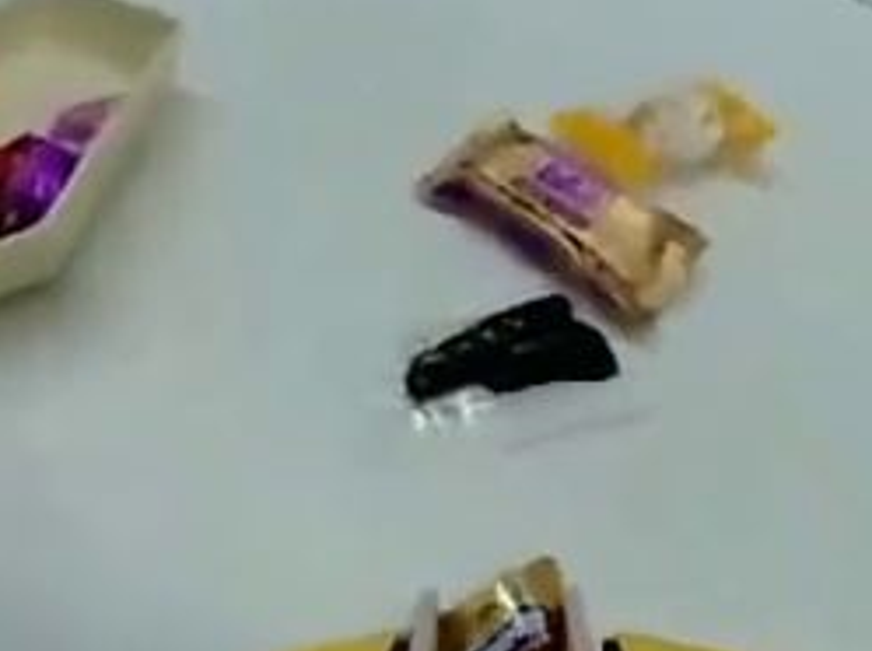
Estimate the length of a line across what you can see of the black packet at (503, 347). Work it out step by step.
Real size ≈ 4.7 cm
Endpoints: (411, 361), (595, 334)
Size in the image = √((595 − 411)² + (361 − 334)²) = 186 px
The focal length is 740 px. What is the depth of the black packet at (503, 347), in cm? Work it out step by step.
Depth = focal length × real size ÷ size in the image = 740 × 4.7 ÷ 186 = 18.7 cm
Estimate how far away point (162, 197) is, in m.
0.23
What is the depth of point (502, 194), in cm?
21.3
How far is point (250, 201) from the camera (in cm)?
23.0
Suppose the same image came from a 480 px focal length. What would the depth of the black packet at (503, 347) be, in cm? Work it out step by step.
Depth = focal length × real size ÷ size in the image = 480 × 4.7 ÷ 186 = 12.1 cm
